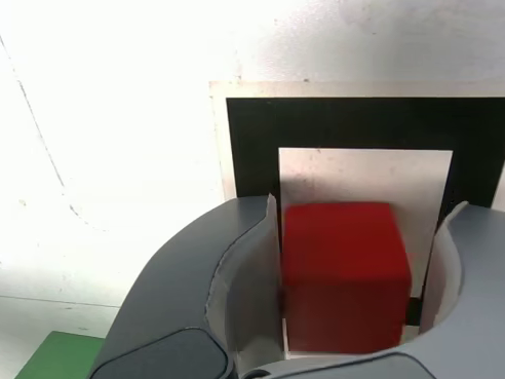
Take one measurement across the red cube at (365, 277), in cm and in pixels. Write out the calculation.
Real size ~ 3.8 cm
Edges: (283, 277), (411, 277)
Apparent size = 411 - 283 = 128 px
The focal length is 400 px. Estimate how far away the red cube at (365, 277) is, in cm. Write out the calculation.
Depth = focal length * real size / apparent size = 400 * 3.8 / 128 = 11.9 cm
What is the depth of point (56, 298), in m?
0.22
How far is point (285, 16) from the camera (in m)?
0.12
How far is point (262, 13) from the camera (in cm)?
12.4
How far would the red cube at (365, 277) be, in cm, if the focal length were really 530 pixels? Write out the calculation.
Depth = focal length * real size / apparent size = 530 * 3.8 / 128 = 15.7 cm
